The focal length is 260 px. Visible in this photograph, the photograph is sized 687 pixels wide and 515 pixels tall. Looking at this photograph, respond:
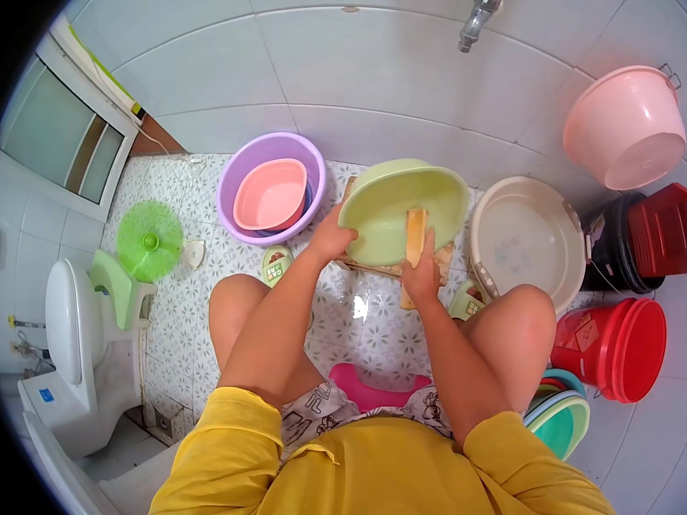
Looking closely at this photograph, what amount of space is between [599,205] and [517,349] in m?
0.71

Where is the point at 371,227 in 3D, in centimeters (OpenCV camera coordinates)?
(6.0, -6.5, 56.2)

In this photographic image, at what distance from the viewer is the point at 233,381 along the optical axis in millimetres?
247

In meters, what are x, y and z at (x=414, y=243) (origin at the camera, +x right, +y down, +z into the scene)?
(0.143, -0.029, 0.520)

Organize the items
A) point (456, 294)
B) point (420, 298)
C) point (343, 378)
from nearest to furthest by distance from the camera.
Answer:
point (420, 298) → point (343, 378) → point (456, 294)

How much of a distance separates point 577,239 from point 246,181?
1.07 meters

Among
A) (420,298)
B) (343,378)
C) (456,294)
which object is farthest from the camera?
(456,294)

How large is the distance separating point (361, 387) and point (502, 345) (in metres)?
0.46

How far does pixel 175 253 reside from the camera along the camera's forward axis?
0.84 meters

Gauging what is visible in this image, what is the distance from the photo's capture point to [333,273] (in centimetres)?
82.7

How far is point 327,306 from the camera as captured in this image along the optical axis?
808mm

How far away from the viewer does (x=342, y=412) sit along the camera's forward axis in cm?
39.9

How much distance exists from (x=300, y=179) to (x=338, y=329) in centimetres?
46.4

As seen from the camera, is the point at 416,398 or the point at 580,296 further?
the point at 580,296

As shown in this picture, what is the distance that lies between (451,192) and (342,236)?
21.6cm

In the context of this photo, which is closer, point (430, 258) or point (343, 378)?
point (430, 258)

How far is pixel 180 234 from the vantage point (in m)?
0.92

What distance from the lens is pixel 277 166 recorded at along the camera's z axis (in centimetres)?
72.2

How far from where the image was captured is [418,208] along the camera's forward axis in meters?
0.54

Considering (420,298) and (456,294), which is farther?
(456,294)

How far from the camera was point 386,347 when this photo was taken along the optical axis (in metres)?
0.77

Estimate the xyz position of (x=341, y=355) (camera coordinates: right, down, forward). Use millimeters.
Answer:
(-11, 307, 788)

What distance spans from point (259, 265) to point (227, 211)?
21.6cm
